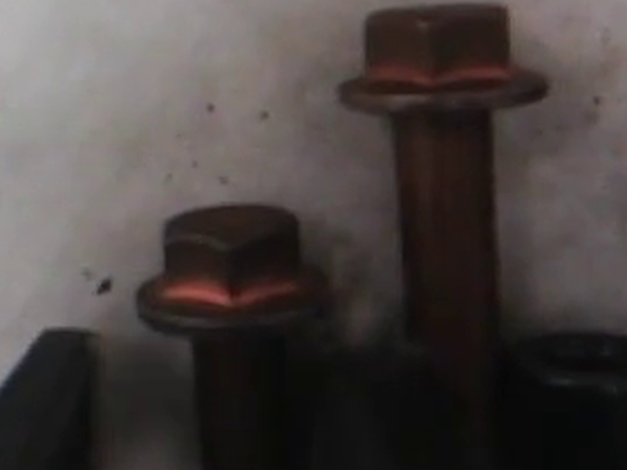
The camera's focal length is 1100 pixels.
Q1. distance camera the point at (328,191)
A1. It's 12.2 centimetres away.

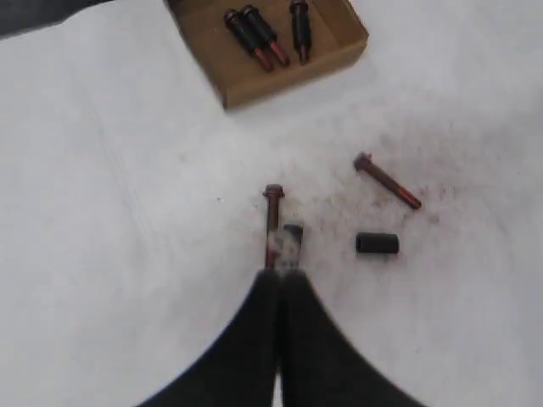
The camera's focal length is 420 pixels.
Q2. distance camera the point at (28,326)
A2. It's 32.1 centimetres away.

